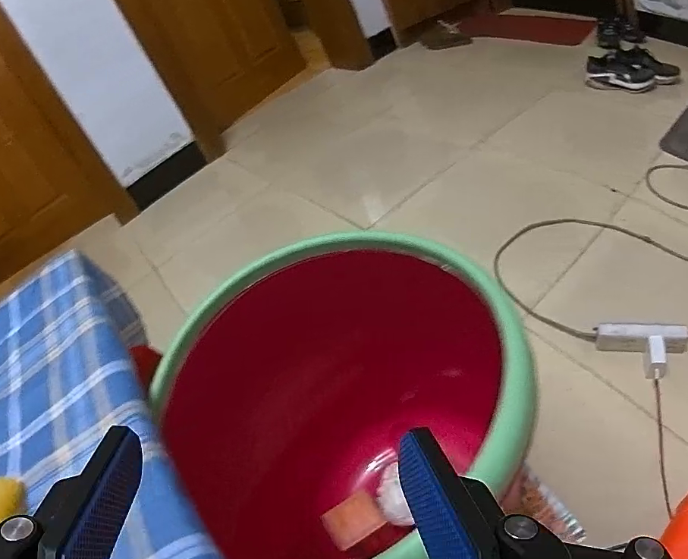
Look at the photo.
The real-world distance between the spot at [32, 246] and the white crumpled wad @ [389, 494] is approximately 209.9 cm.
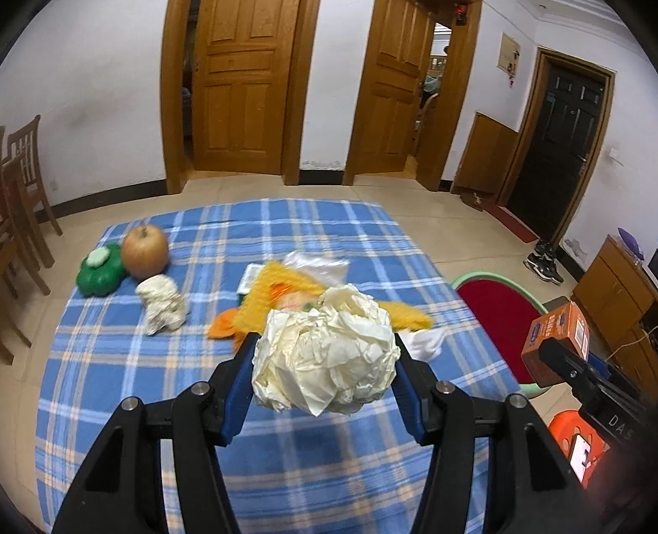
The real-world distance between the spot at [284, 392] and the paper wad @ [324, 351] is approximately 2.1 cm.
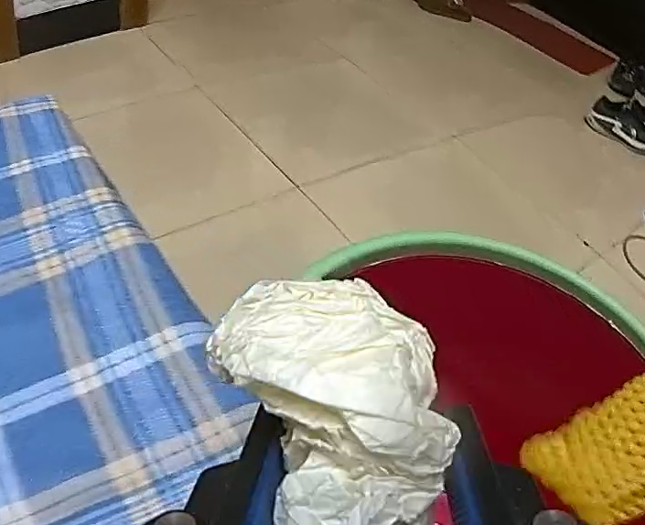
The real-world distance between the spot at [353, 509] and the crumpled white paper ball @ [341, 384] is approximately 2.2 cm.
